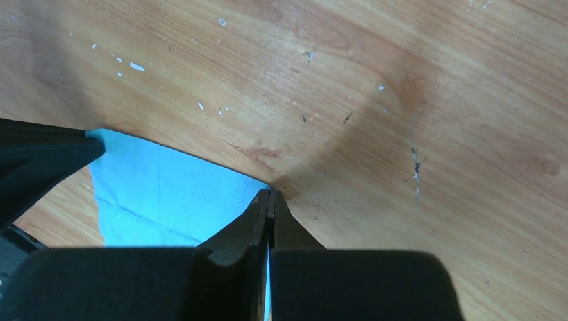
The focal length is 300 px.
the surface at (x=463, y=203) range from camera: 4.8 inches.
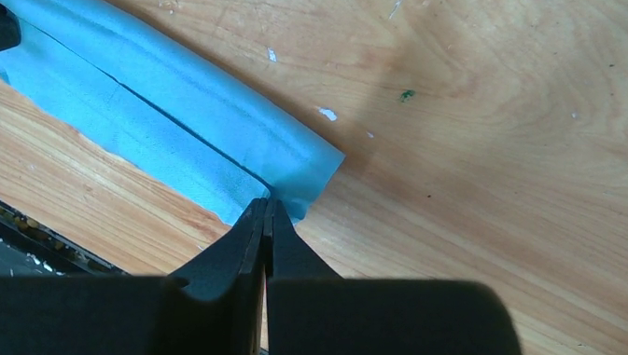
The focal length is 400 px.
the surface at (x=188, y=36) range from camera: 5.1 inches.
